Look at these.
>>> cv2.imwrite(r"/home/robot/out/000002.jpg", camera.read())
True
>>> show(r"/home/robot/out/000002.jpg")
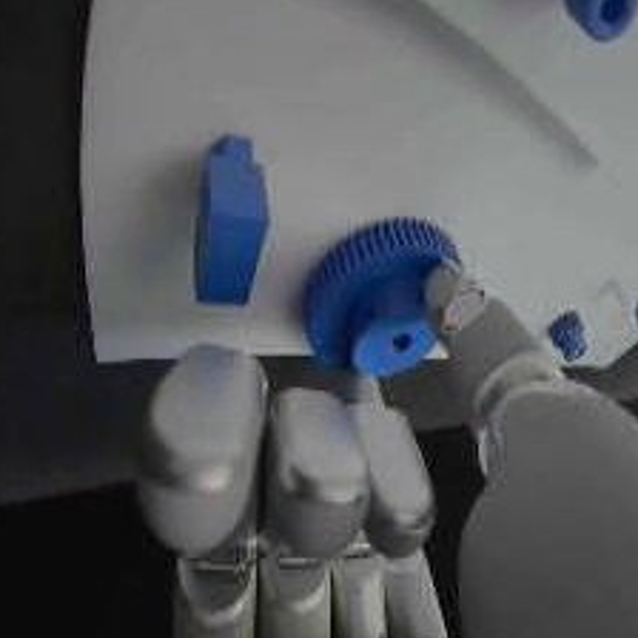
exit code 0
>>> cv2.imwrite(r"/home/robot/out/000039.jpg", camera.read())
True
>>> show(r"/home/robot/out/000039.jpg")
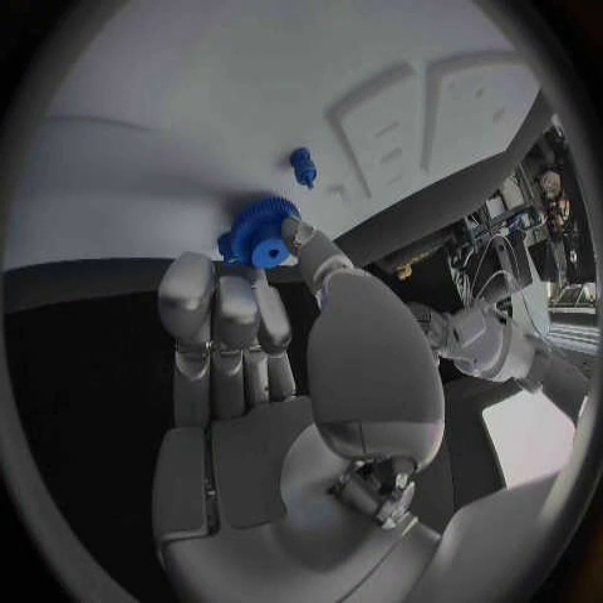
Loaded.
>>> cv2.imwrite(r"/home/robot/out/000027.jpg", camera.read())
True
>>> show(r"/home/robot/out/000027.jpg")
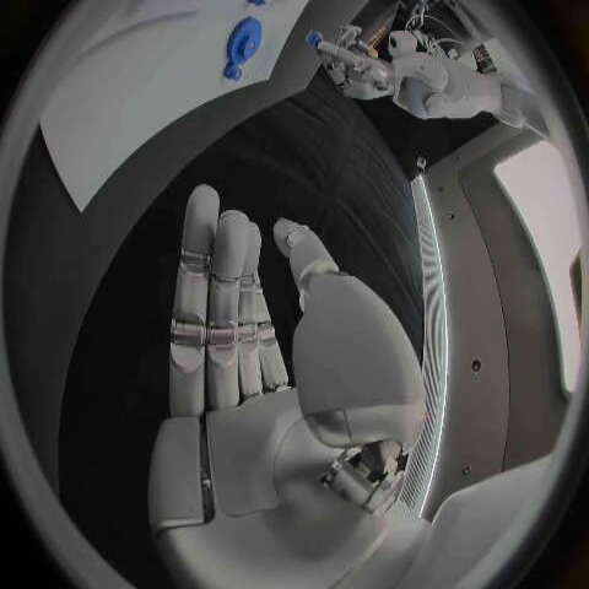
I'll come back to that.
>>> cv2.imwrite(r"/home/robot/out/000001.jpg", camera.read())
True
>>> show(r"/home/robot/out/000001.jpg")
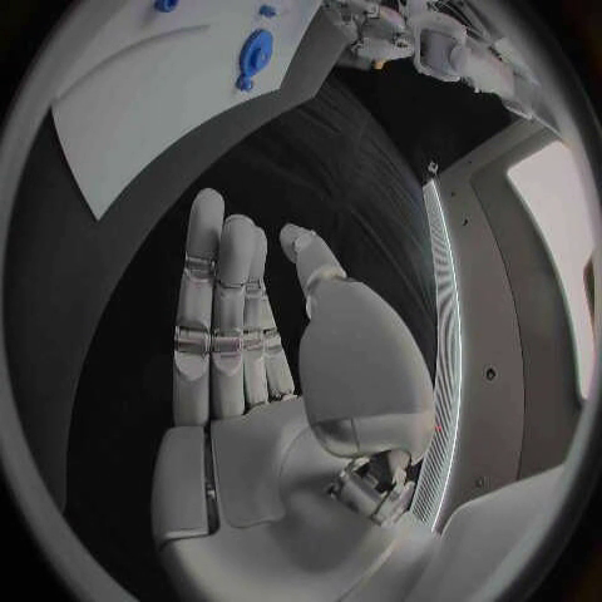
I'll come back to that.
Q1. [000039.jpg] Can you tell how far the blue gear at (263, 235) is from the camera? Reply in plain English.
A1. The depth of the blue gear at (263, 235) is 0.123 m.

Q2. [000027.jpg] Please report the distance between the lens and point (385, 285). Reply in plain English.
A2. The depth of point (385, 285) is 0.855 m.

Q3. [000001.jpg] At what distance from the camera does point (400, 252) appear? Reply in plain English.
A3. The distance from the camera to point (400, 252) comes out to 0.994 m.

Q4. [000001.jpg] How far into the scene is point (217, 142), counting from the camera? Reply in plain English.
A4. From the lens, point (217, 142) is about 0.227 m away.

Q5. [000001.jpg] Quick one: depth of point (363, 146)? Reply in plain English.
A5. Judging by eye, point (363, 146) is 1.132 m from the camera.

